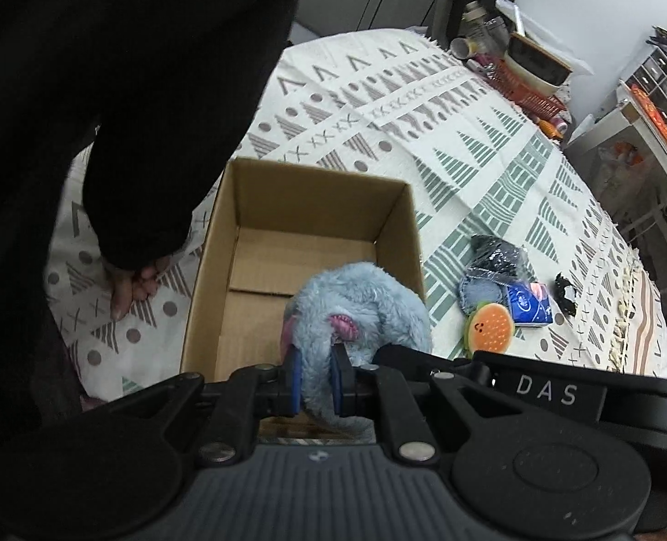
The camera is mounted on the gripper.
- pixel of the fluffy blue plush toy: (358,313)
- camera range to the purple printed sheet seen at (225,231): no purple printed sheet in this image
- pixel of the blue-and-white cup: not in frame
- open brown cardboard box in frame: yes
